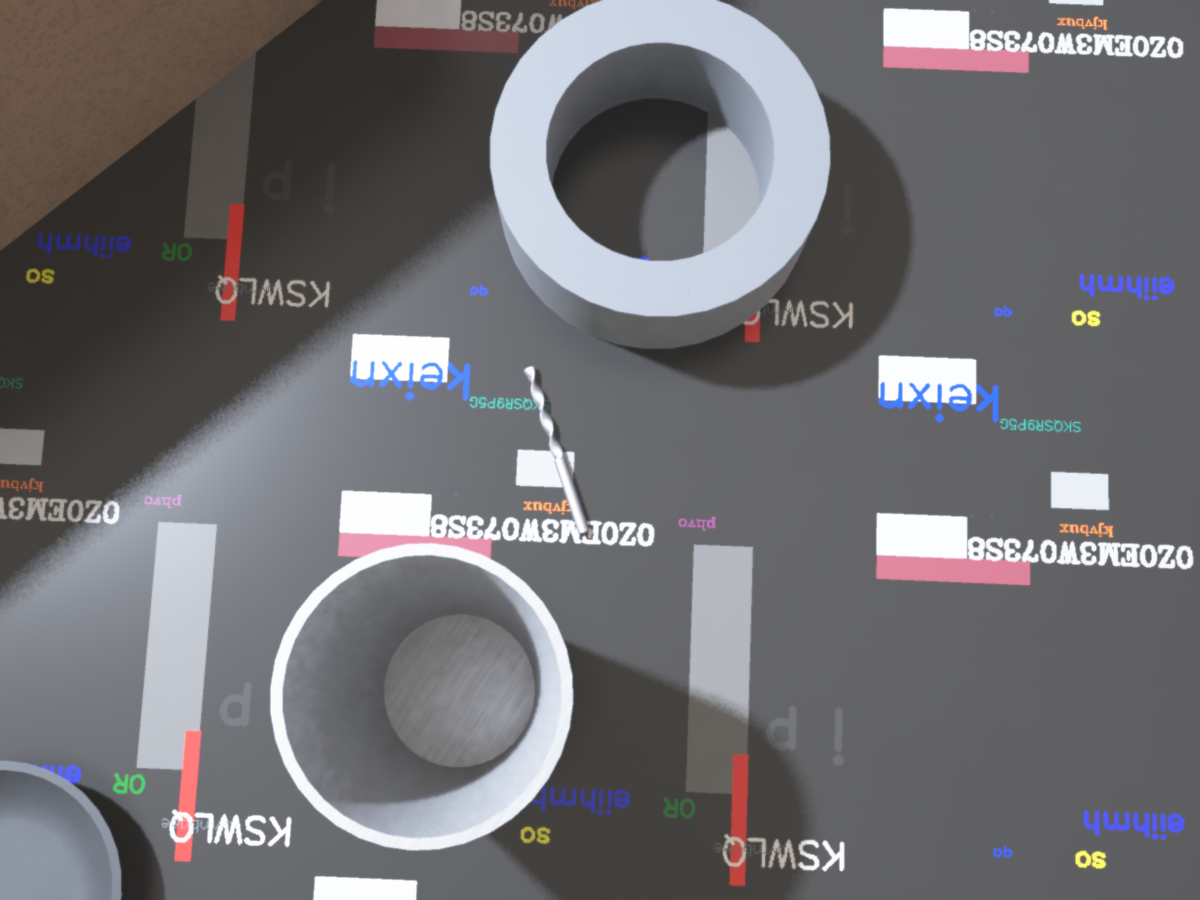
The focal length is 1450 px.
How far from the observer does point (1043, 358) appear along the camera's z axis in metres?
0.520

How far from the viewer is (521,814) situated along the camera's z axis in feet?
1.628

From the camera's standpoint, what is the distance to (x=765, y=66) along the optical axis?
0.486m

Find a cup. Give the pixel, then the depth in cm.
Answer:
[421, 696], 49.8 cm

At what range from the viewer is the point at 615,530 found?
51.1cm

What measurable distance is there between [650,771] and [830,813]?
0.063 meters

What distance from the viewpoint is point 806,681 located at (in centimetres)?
50.3

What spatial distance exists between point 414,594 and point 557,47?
7.42 inches

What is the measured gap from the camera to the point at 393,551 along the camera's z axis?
0.403 m

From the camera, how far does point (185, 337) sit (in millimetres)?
522

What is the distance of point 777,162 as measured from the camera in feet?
1.578

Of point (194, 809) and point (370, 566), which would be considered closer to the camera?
point (370, 566)

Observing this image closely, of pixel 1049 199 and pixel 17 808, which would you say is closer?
pixel 17 808

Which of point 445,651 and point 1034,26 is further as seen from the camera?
point 1034,26

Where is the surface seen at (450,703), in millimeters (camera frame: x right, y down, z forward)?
(-51, 87, 498)

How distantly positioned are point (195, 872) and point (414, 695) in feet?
0.311

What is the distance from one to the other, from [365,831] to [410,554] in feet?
0.247

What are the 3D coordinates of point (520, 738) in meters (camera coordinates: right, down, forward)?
(-0.027, 0.097, 0.488)
